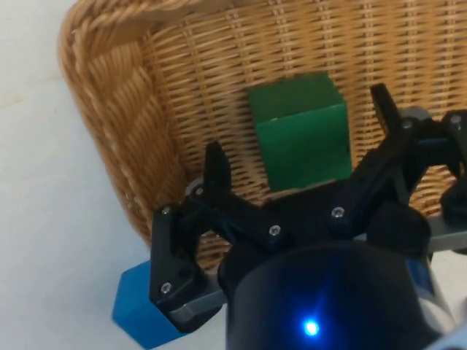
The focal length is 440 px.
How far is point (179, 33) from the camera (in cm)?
26.4
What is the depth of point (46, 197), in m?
0.341
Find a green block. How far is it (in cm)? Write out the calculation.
Pixel: (301, 130)
Edge pixels: (259, 142), (347, 121)
Span in pixels = √((347 - 259)² + (142 - 121)²) = 90 px
Actual span ≈ 4.9 cm
Depth = focal length × actual span / span in pixels = 440 × 4.9 / 90 = 24.0 cm
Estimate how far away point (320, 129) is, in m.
0.244
